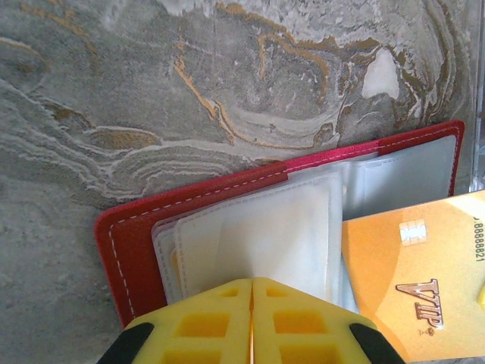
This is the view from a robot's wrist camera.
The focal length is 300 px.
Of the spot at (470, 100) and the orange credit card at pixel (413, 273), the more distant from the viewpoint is the spot at (470, 100).
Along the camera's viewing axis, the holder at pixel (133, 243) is 76 mm out.
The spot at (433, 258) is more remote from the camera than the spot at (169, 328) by 50 mm.
